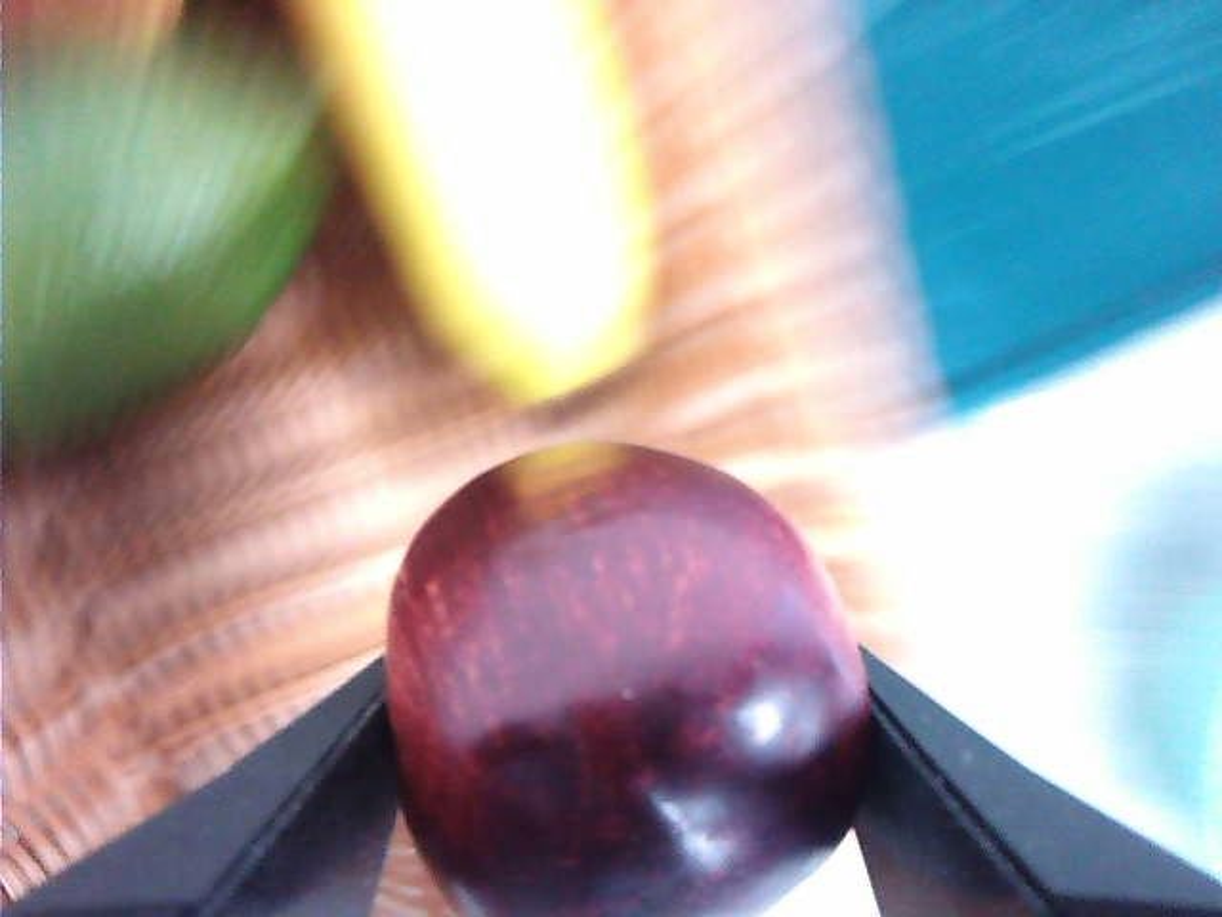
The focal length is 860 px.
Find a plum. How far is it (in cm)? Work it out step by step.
Location: (625, 682)
Edge pixels: (388, 680), (867, 680)
Apparent size = 867 - 388 = 479 px
Actual size: about 5.7 cm
Depth = focal length * actual size / apparent size = 860 * 5.7 / 479 = 10.2 cm
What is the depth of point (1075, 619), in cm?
26.9
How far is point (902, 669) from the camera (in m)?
0.187
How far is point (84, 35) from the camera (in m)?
0.144
